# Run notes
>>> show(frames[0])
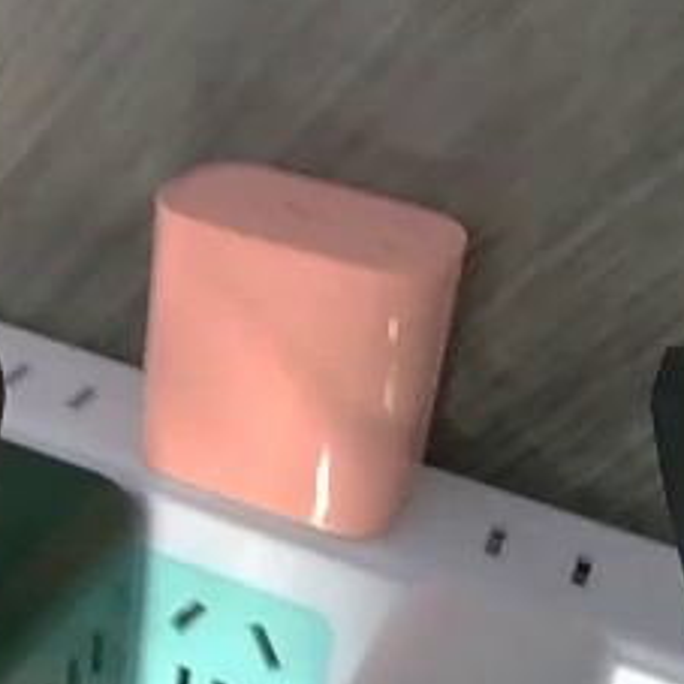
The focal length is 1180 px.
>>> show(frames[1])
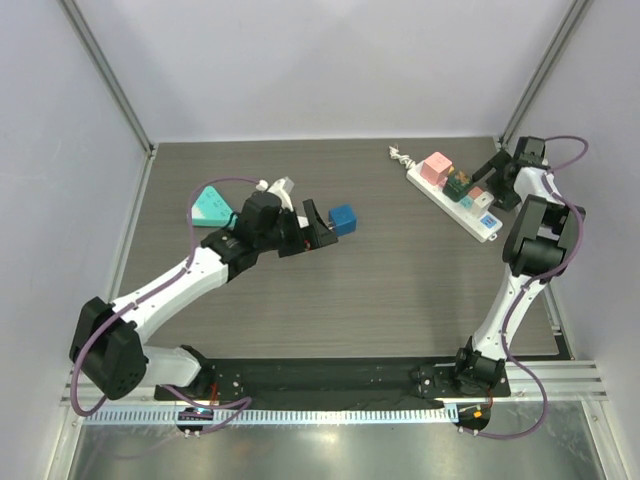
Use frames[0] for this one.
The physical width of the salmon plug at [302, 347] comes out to 4.1 centimeters.
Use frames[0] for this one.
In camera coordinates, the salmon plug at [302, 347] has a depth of 15.8 centimeters.
